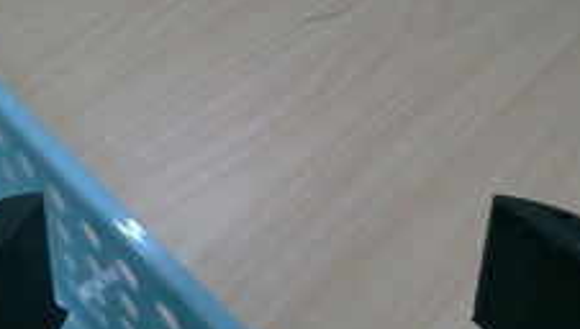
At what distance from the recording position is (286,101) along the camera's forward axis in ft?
0.924

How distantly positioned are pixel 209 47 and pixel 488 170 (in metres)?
0.153

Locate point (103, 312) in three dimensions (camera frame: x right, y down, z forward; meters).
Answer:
(-0.058, 0.046, 0.165)

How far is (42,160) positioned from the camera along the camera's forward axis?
136 millimetres

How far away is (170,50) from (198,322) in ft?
0.672

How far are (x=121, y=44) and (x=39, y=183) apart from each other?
0.160 m

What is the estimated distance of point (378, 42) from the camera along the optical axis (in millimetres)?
325

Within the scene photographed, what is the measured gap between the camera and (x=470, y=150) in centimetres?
28.1

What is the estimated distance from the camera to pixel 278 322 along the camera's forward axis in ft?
0.674

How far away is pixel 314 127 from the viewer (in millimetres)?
274

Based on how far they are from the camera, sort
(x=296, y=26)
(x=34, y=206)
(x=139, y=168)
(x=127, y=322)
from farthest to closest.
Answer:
(x=296, y=26), (x=139, y=168), (x=127, y=322), (x=34, y=206)

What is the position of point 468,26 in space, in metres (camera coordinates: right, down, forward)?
(0.103, -0.080, 0.349)

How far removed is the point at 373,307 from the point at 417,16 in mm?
197

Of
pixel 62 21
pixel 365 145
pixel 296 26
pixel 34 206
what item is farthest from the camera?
pixel 296 26

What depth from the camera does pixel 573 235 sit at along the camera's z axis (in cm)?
8.5

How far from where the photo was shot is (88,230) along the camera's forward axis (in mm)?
138

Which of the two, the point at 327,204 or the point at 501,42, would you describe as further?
the point at 501,42

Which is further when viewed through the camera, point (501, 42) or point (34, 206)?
point (501, 42)

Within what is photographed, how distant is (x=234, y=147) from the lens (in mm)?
256

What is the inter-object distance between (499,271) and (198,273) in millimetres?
138

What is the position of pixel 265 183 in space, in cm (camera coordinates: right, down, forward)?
(-1.1, 0.9, 24.6)

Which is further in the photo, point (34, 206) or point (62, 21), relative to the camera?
point (62, 21)

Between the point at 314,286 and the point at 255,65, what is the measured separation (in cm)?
12.8
